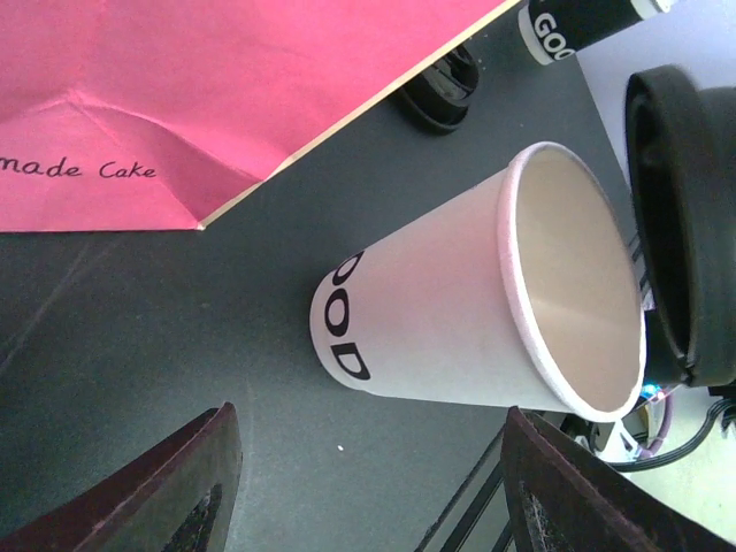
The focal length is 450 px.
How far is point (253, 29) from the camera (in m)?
0.09
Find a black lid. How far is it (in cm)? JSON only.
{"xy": [681, 127], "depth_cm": 10.2}
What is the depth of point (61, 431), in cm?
13.2
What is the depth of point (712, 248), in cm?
9.6
